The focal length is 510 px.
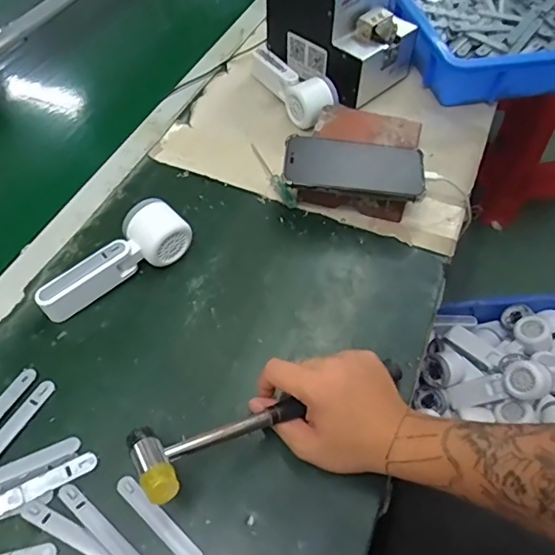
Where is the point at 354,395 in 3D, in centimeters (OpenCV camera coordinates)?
(6.2, 9.5, 41.0)

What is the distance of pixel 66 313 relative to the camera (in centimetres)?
51.5

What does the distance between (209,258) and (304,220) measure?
4.89 inches

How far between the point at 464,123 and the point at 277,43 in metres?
0.293

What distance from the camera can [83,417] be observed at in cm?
46.2

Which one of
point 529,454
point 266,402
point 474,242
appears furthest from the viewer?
point 474,242

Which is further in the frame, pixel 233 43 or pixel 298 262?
pixel 233 43

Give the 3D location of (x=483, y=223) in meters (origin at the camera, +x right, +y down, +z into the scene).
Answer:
(0.657, -0.173, 1.635)

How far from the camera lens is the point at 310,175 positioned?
586 millimetres

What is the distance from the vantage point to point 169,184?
2.072ft

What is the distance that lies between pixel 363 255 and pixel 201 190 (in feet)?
0.703

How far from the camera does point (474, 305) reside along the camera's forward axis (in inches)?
39.96

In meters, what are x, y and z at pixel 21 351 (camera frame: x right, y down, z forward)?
(-0.251, 0.072, 0.494)

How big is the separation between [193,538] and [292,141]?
43.1cm

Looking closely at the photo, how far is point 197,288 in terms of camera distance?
54.9 cm

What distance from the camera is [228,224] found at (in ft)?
1.964

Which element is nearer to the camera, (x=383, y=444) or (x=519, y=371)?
(x=383, y=444)

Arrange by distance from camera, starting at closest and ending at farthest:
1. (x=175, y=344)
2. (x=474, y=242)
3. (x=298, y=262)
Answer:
(x=175, y=344), (x=298, y=262), (x=474, y=242)

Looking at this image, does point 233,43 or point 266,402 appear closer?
point 266,402

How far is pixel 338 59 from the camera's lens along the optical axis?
2.254ft

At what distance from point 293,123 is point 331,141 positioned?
0.119m

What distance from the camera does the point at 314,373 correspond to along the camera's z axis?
1.371 ft

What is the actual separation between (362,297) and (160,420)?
0.805 ft
